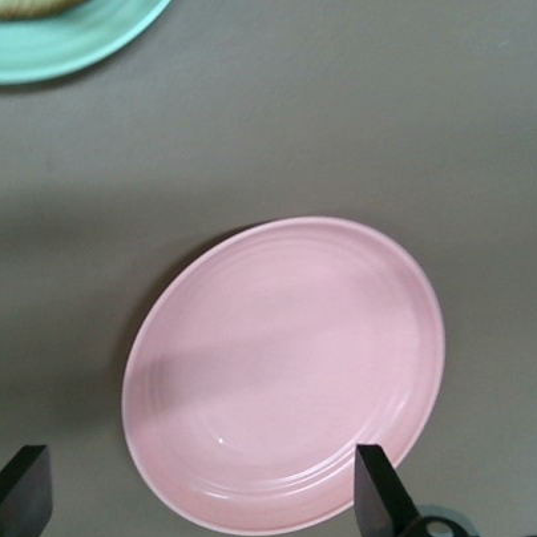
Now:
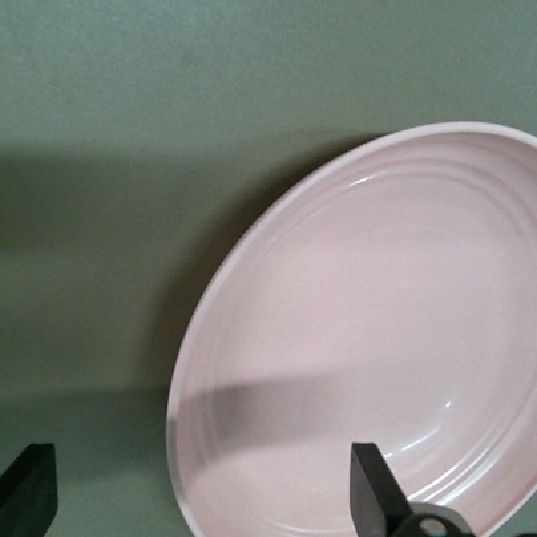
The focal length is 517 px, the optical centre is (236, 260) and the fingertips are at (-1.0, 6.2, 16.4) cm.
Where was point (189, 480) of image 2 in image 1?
[136, 431]
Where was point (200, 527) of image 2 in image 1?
[146, 472]
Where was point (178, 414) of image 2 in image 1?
[133, 377]
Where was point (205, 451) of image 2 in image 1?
[149, 410]
